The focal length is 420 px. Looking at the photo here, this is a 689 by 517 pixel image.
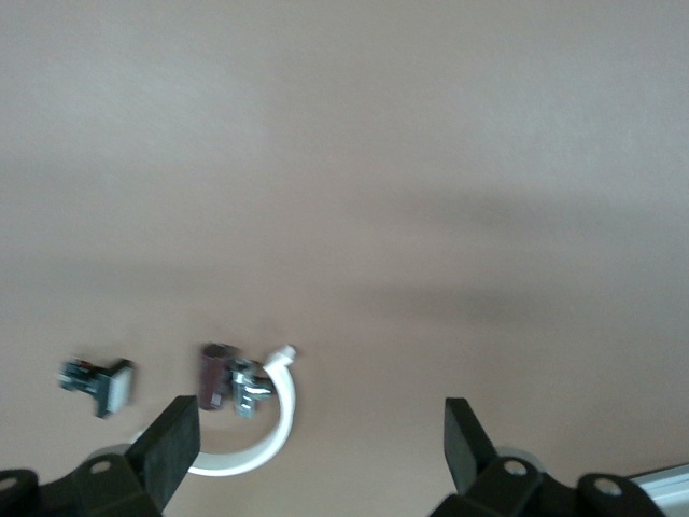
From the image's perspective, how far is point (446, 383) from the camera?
1.454ft

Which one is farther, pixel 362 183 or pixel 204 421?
pixel 204 421

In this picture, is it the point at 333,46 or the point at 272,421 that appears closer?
the point at 333,46

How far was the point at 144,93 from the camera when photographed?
359 mm

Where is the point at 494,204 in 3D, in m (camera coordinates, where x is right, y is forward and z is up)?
(0.139, 0.395, 0.056)

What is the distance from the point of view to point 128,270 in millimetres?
400

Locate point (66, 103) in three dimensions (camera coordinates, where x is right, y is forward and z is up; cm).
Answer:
(-24.5, 35.9, 13.8)

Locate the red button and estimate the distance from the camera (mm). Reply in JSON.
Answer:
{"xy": [216, 376], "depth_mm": 402}

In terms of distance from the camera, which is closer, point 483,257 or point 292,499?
point 483,257

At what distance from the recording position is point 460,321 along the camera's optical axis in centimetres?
42.5

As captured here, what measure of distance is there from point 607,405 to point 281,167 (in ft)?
1.425

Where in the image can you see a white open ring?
[264,430]

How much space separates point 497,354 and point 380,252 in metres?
0.168

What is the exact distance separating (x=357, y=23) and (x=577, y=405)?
0.449 meters

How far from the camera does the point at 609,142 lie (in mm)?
384

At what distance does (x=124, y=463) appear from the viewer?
0.355 feet

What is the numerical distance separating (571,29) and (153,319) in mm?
469

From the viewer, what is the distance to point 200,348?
423 mm

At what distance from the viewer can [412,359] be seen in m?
0.434
